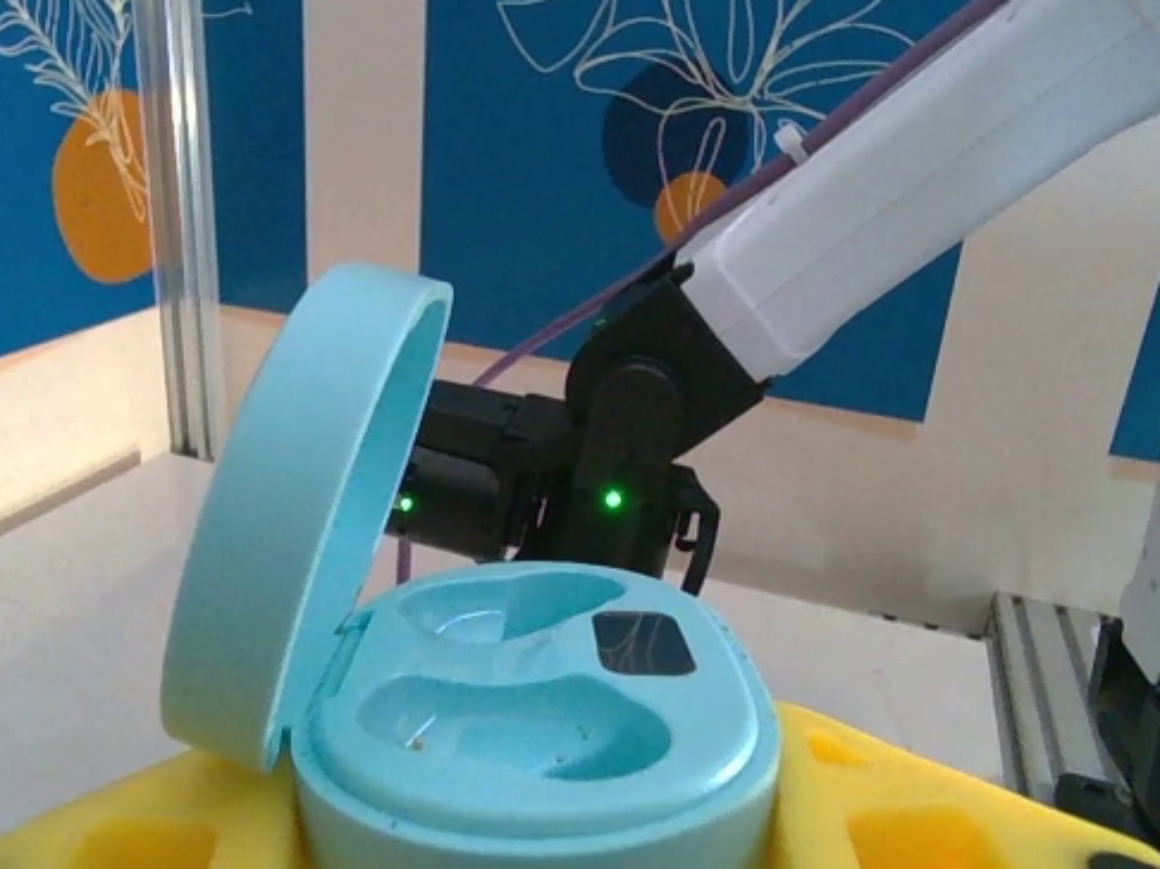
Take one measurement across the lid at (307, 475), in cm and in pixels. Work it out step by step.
Physical size ≈ 4.1 cm
Opposite edges: (212, 750), (380, 268)
Size in the image = √((380 − 212)² + (750 − 268)²) = 510 px
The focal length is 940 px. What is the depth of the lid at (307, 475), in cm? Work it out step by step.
Depth = focal length × physical size ÷ size in the image = 940 × 4.1 ÷ 510 = 7.6 cm
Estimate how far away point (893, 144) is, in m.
0.310
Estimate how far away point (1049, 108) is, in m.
0.296
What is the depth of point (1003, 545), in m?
0.704
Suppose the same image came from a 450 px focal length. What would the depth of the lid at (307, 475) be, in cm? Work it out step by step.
Depth = focal length × physical size ÷ size in the image = 450 × 4.1 ÷ 510 = 3.6 cm
